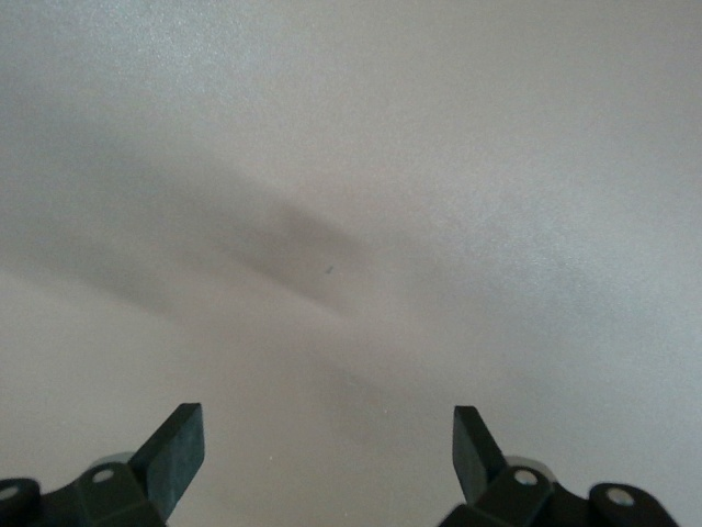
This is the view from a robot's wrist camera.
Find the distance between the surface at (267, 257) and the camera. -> 0.217 m
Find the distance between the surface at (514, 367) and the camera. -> 0.241 m
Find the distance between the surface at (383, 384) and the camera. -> 0.241 m
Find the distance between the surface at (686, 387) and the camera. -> 0.249 m
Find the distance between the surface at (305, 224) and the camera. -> 0.213 m
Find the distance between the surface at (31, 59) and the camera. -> 0.187 m
